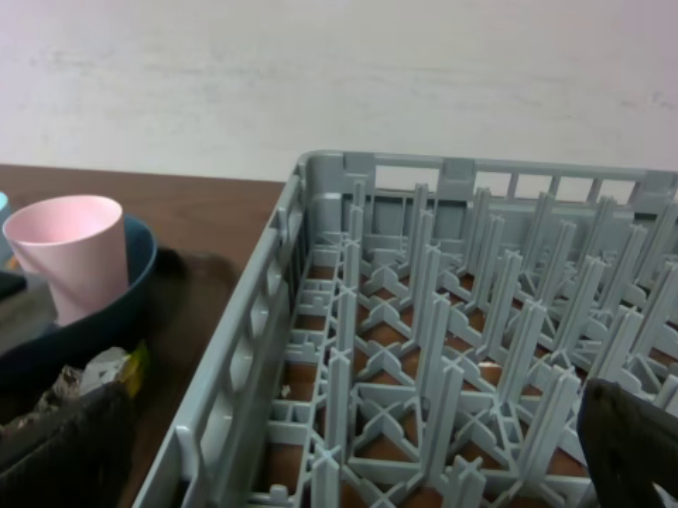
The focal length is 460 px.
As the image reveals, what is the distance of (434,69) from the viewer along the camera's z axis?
51.5cm

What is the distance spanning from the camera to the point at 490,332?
333 mm

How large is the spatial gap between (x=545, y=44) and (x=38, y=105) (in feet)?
2.037

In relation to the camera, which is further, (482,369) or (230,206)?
(230,206)

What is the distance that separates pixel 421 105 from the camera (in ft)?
1.759

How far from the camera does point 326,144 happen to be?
22.59 inches

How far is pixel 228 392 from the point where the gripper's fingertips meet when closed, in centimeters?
12.9

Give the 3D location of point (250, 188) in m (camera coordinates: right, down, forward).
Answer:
(-0.113, -0.084, 0.589)

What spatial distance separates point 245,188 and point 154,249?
23.5cm

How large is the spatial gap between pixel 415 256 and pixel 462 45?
26.5 cm

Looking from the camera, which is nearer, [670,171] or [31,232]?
[31,232]

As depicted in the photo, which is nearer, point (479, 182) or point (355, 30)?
point (479, 182)

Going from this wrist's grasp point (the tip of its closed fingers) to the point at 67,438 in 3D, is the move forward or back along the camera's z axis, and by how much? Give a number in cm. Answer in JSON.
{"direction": "back", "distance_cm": 2.0}

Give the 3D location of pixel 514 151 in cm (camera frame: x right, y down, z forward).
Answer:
(21.3, -12.4, 55.0)

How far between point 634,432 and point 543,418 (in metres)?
0.163

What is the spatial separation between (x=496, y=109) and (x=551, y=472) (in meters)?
0.404

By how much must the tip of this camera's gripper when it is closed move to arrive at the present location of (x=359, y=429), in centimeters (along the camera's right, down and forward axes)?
(1.1, 7.1, 17.9)

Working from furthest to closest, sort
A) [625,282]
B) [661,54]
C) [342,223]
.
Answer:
[661,54] → [342,223] → [625,282]

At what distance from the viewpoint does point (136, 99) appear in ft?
1.880

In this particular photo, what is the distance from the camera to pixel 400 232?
0.439 m

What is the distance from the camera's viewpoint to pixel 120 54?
54.7cm

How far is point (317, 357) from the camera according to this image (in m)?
0.323

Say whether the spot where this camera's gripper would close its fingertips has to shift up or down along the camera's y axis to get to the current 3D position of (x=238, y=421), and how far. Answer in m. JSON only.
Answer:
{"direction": "down", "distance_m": 0.046}

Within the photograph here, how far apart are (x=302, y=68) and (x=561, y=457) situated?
0.462 m

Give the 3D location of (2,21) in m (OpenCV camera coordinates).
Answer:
(-0.400, -0.276, 0.545)

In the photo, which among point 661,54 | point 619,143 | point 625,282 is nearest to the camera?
point 625,282

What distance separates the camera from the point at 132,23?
0.529 metres
